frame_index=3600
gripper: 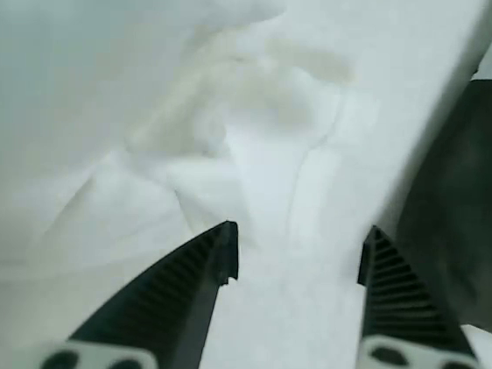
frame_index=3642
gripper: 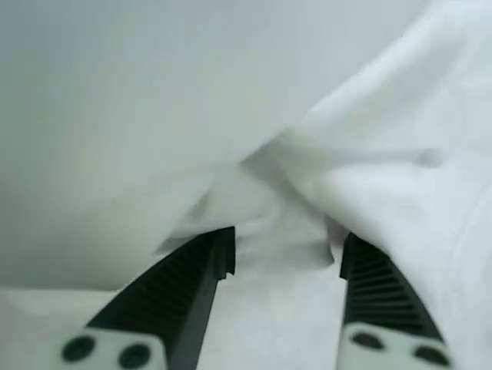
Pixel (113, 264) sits 5.0 inches from the camera.
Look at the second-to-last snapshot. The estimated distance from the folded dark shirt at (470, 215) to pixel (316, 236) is 2.7 inches.
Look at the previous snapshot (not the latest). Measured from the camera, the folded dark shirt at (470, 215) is 6.6 inches away.
